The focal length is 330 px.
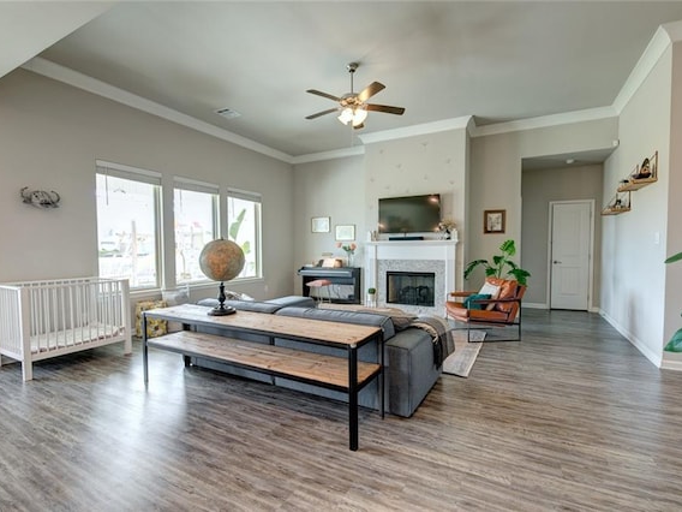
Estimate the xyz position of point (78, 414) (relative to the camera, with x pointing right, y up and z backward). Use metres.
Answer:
(-1.93, -1.16, -2.52)

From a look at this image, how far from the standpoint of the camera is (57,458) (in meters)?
2.02

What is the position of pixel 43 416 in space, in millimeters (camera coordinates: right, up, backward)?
(-2155, -1166, -2500)

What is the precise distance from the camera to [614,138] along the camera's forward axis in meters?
4.89

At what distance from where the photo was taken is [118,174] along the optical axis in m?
4.48

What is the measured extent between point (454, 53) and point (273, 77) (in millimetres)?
2092

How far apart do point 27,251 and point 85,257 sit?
54 cm

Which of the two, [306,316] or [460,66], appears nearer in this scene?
[306,316]

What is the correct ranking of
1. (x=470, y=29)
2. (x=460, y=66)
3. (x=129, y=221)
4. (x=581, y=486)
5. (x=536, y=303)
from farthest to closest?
1. (x=536, y=303)
2. (x=129, y=221)
3. (x=460, y=66)
4. (x=470, y=29)
5. (x=581, y=486)

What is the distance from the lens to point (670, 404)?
2498 mm

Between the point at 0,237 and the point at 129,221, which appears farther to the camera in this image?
the point at 129,221

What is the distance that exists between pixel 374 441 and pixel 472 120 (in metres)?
5.11

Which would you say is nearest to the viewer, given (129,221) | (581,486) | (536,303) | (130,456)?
(581,486)

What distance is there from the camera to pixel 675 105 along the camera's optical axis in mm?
3124

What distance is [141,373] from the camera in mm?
3312

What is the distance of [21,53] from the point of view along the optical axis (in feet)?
8.56

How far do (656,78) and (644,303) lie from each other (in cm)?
245

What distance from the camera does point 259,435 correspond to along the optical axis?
221 cm

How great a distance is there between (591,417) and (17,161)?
5747 mm

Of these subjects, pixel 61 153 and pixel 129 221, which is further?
pixel 129 221

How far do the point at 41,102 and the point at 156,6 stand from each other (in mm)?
1990

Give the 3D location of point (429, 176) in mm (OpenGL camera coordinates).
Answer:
(1536, 1380, -5745)

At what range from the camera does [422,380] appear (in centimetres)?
255
